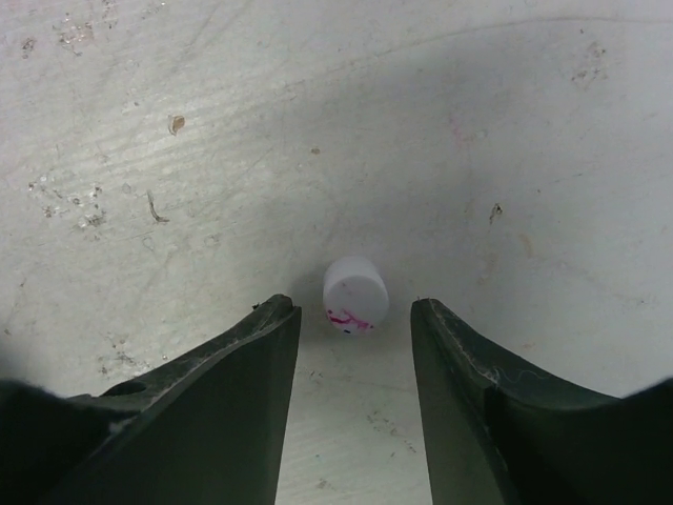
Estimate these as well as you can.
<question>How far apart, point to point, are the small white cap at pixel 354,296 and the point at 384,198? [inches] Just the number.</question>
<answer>1.4</answer>
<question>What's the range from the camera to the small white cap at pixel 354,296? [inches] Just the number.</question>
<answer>5.3</answer>
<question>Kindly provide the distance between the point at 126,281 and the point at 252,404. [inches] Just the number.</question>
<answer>3.2</answer>
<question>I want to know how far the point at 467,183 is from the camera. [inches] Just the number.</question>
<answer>5.9</answer>
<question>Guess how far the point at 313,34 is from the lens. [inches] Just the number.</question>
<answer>5.4</answer>
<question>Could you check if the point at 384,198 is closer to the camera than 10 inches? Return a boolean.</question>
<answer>True</answer>
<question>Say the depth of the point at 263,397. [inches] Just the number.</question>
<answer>4.1</answer>
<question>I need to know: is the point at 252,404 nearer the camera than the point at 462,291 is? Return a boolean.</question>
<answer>True</answer>
